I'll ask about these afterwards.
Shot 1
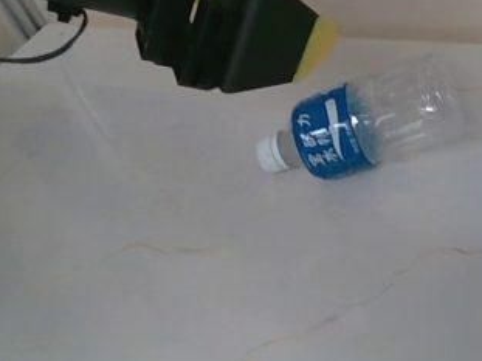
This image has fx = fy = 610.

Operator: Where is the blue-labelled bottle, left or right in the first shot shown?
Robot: right
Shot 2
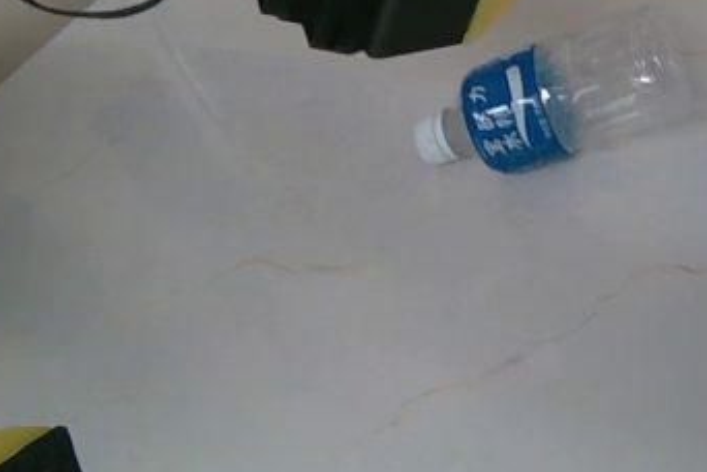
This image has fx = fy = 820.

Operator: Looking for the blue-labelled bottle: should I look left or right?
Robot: right
